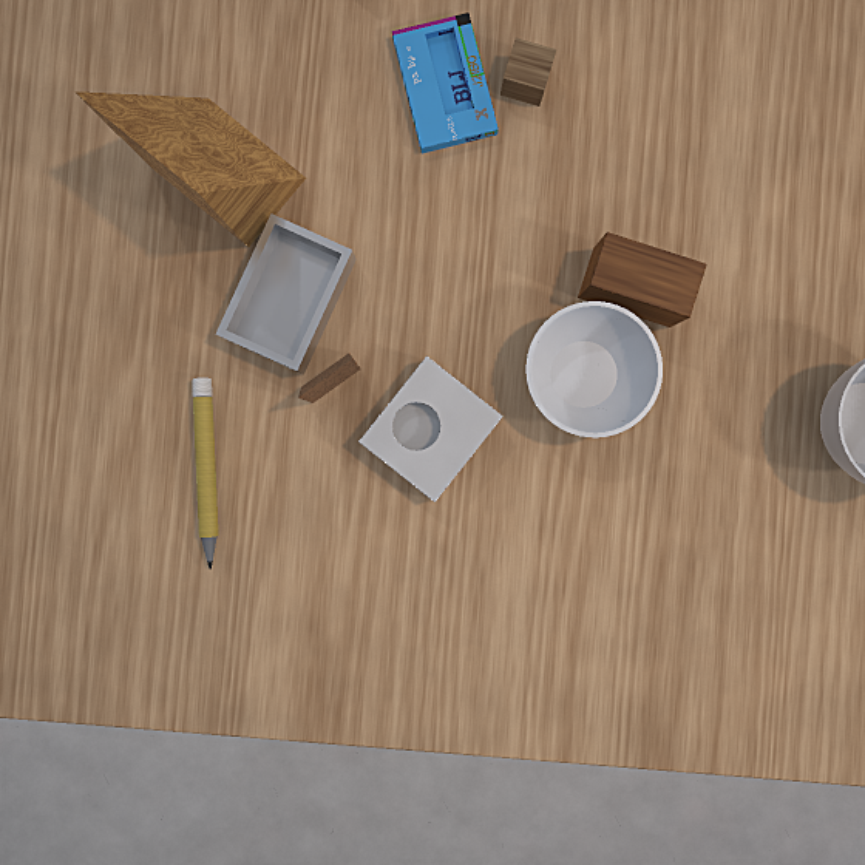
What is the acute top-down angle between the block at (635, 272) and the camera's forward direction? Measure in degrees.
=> 72°
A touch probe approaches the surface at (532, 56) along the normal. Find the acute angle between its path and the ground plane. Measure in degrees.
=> 90°
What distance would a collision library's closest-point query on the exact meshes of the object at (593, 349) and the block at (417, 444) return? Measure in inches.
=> 1 in
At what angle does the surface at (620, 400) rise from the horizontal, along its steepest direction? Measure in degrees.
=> 46°
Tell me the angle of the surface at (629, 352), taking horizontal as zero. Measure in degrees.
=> 49°
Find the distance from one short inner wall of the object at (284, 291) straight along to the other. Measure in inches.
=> 3 in
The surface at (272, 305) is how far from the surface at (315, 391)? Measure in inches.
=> 3 in
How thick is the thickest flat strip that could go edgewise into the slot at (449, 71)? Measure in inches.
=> 1 in
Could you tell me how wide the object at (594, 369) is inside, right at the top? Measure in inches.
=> 4 in
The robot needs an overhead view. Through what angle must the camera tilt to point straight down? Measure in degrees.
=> 1°
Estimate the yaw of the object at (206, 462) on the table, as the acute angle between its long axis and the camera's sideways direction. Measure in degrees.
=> 87°
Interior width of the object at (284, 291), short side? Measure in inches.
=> 2 in
